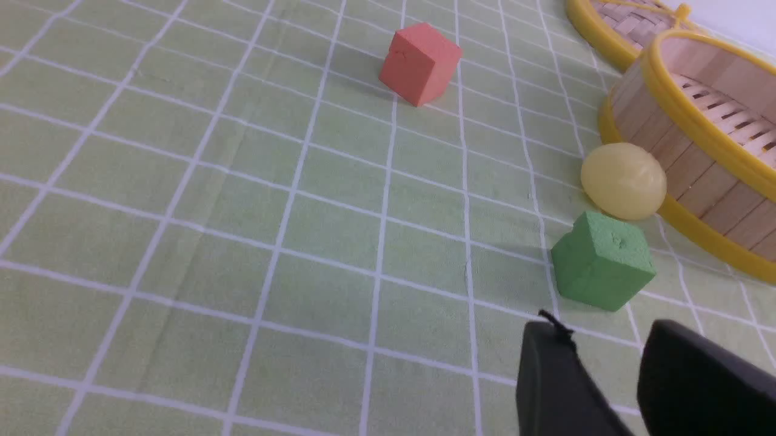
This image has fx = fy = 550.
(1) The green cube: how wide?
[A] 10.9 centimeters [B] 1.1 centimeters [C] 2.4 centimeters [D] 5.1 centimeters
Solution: [D] 5.1 centimeters
